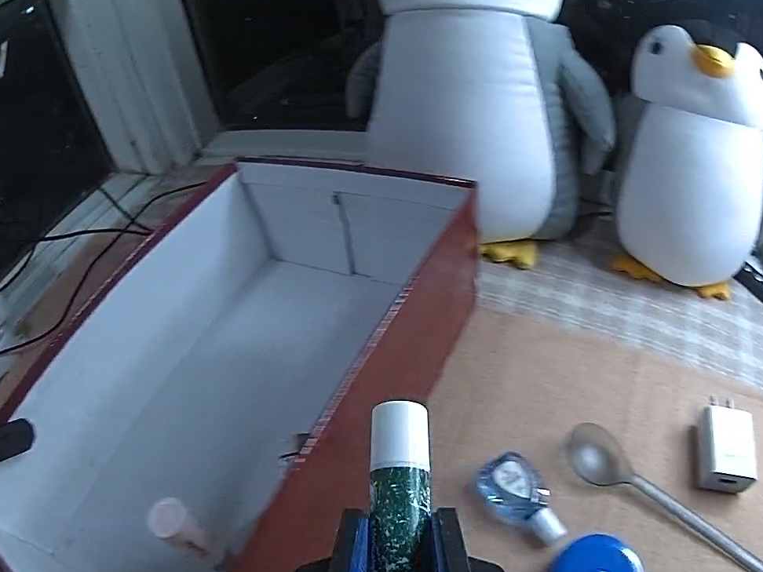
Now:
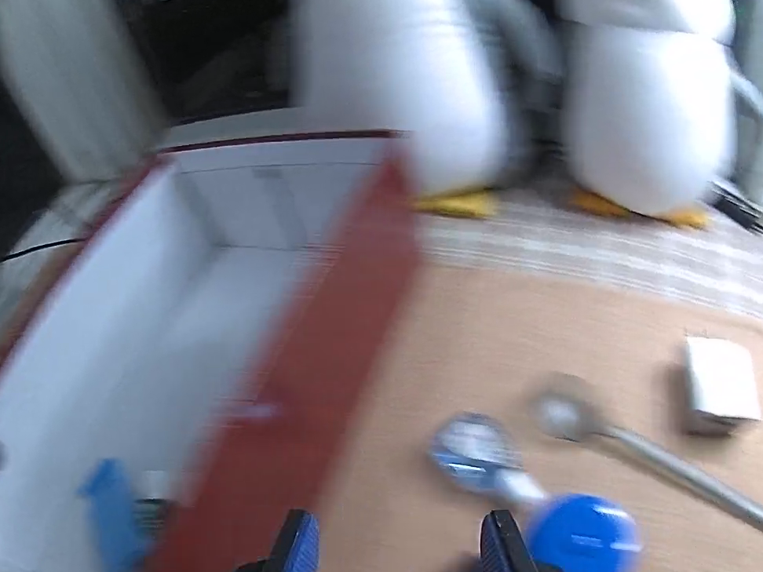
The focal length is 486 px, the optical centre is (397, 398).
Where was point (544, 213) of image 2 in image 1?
[583, 271]
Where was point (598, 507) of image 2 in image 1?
[609, 545]
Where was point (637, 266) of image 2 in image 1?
[664, 330]
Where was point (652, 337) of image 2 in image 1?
[672, 397]
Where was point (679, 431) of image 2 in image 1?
[691, 486]
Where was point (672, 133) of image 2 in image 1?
[712, 213]
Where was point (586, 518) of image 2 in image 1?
[599, 554]
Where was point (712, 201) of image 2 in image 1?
[736, 275]
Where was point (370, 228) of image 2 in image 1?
[441, 272]
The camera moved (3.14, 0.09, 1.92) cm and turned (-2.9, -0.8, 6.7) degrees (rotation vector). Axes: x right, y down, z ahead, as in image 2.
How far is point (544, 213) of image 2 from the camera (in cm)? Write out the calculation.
In image 1: (583, 271)
Lens distortion: too large to triangulate
Depth: about 33.6 cm
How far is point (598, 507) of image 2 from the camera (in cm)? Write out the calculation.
In image 1: (609, 545)
Lens distortion: too large to triangulate
Depth: about 20.9 cm
